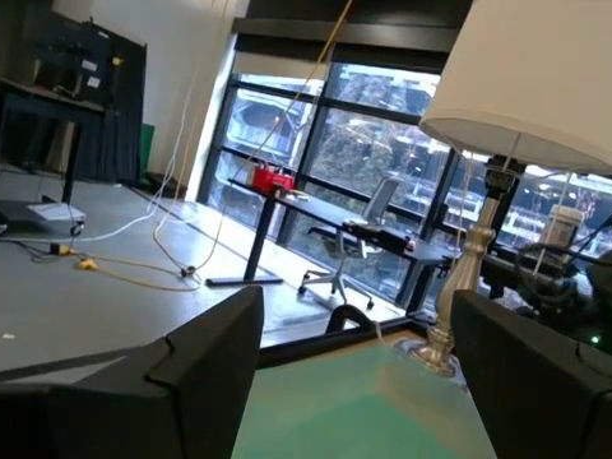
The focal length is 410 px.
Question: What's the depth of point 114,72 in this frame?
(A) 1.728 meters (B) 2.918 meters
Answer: B

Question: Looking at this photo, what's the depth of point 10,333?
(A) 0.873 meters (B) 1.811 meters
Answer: B

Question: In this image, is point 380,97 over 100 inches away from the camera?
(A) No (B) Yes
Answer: B

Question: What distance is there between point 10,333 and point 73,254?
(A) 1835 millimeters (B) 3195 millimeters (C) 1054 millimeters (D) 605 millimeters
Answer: C

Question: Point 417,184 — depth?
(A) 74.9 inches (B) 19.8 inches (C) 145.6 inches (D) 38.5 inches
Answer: C

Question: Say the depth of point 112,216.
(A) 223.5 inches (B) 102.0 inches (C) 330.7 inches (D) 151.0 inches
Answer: D

